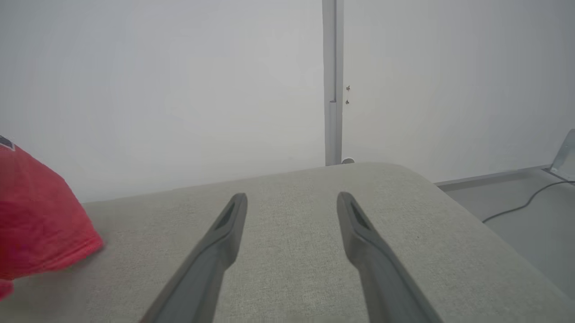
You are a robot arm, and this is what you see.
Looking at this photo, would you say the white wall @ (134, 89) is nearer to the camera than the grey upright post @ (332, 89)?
Yes.
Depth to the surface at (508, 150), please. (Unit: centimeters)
86.7 cm.
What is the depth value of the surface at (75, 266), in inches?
11.3 in.
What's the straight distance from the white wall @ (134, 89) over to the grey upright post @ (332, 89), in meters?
0.500 m.
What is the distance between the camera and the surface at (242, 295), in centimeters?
23.6 cm.
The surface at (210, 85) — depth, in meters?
0.537 m.
